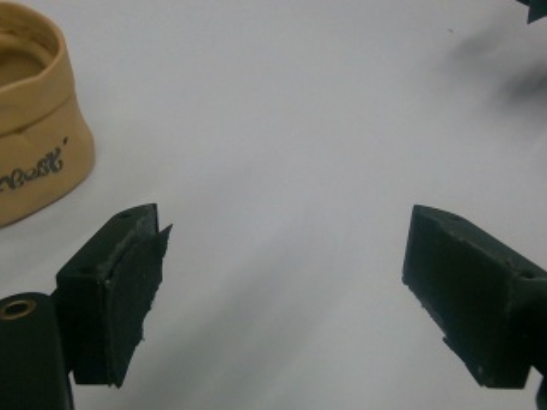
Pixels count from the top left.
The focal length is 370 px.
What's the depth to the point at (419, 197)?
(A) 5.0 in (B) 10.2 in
(B) 10.2 in
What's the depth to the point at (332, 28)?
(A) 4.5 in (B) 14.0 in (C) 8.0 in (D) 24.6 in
(B) 14.0 in
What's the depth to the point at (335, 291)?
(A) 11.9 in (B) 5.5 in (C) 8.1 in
(C) 8.1 in
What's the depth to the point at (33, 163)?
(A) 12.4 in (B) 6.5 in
(B) 6.5 in
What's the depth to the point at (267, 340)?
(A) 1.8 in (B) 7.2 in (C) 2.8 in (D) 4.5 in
(B) 7.2 in
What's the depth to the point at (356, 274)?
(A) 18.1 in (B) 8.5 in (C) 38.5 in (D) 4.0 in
(B) 8.5 in
